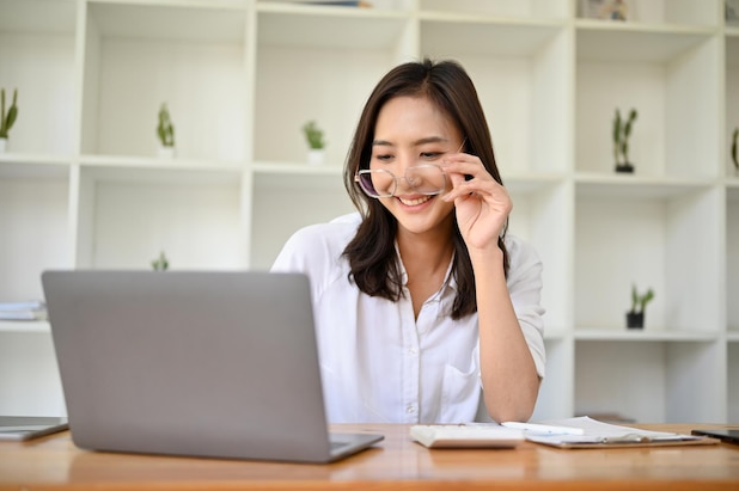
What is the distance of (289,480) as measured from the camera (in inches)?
33.7

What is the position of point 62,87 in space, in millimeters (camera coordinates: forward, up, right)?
(3143, 566, -1100)

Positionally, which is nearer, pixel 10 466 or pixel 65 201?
pixel 10 466

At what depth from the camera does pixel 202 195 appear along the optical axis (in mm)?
3199

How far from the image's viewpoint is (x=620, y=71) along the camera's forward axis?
3412 millimetres

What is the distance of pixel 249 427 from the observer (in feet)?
3.17

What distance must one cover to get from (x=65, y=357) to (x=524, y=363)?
2.94 ft

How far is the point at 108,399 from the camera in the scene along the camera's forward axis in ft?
3.36

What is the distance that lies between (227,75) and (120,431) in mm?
2372

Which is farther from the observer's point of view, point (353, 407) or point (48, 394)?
point (48, 394)

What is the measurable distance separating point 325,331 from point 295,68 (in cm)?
164

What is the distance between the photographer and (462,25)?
2959mm

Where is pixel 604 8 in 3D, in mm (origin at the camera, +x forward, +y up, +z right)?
(3200, 866, 859)

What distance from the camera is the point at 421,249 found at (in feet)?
6.48

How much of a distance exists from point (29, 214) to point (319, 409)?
2486 mm

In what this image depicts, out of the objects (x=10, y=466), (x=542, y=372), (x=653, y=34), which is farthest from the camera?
(x=653, y=34)

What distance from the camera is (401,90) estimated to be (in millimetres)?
1928

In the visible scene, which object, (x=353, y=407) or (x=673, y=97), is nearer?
(x=353, y=407)

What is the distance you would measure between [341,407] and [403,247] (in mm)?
401

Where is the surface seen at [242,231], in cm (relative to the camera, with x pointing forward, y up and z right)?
(280, 5, -41)

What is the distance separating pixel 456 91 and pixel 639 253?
176 centimetres

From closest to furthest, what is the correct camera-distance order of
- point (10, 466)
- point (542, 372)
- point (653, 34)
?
point (10, 466) < point (542, 372) < point (653, 34)

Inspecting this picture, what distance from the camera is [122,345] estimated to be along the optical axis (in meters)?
1.00
